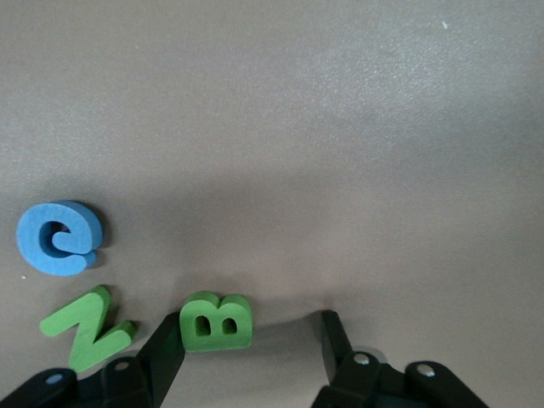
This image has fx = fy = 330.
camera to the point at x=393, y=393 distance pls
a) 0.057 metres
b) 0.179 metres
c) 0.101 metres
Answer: c
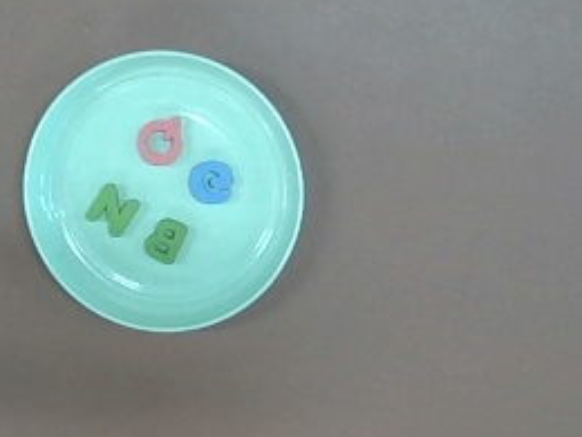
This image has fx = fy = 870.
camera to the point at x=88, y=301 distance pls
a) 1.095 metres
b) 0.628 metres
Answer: b
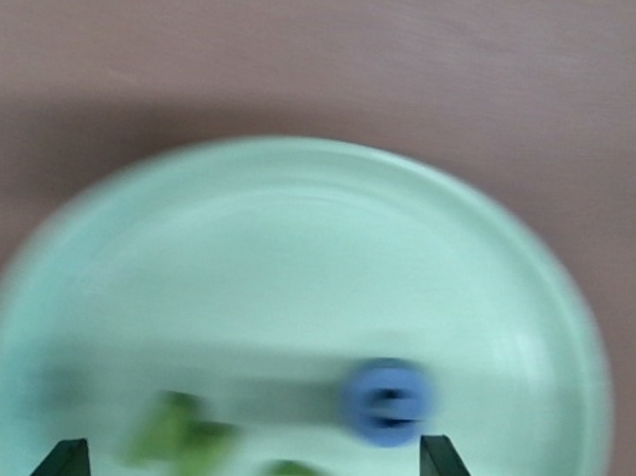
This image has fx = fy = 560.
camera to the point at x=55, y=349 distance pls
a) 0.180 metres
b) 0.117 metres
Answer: a
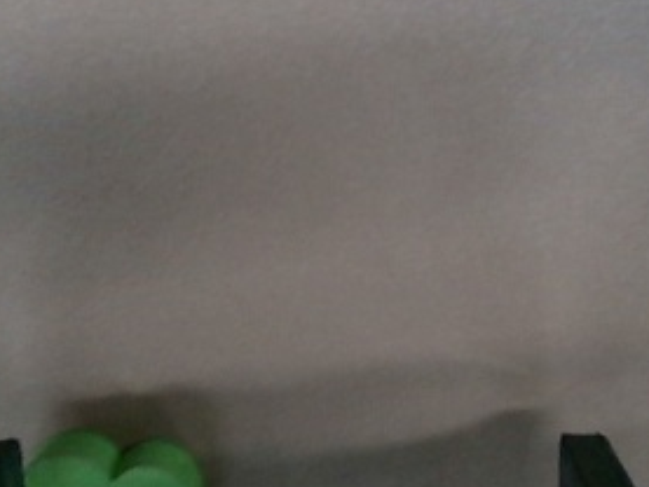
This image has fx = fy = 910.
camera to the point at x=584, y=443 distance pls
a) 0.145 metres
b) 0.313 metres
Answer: a
